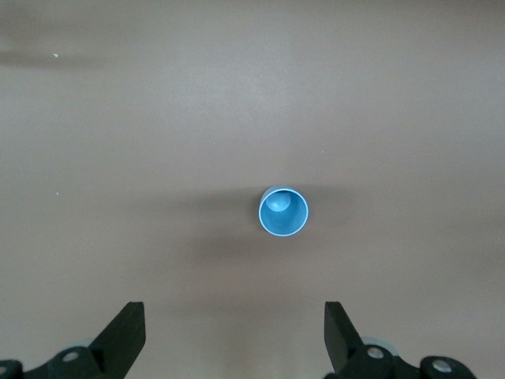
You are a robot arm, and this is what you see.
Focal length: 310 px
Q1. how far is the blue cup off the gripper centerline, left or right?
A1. right 6.2 centimetres

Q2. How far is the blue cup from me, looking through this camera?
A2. 57.2 centimetres

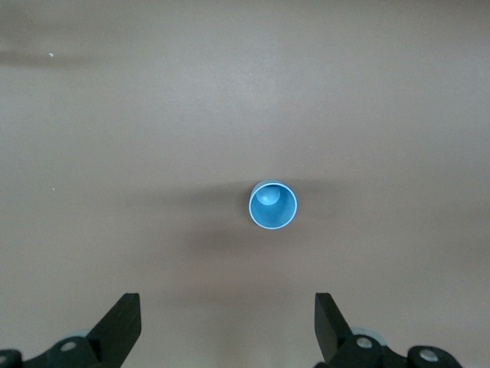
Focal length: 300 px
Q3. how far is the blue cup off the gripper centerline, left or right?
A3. right 5.8 centimetres

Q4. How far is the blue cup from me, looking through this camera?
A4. 57.0 centimetres

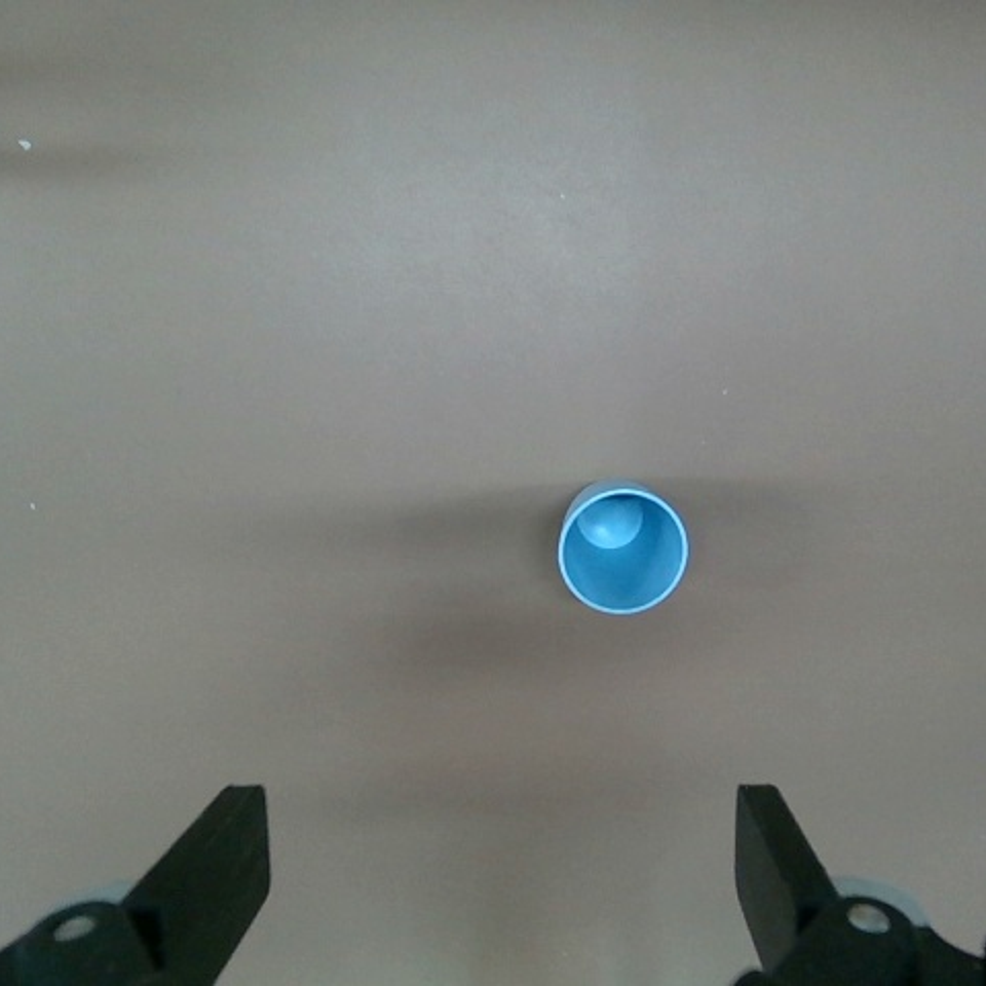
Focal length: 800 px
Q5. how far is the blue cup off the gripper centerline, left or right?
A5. right 5.8 centimetres

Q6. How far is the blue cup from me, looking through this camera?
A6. 56.9 centimetres

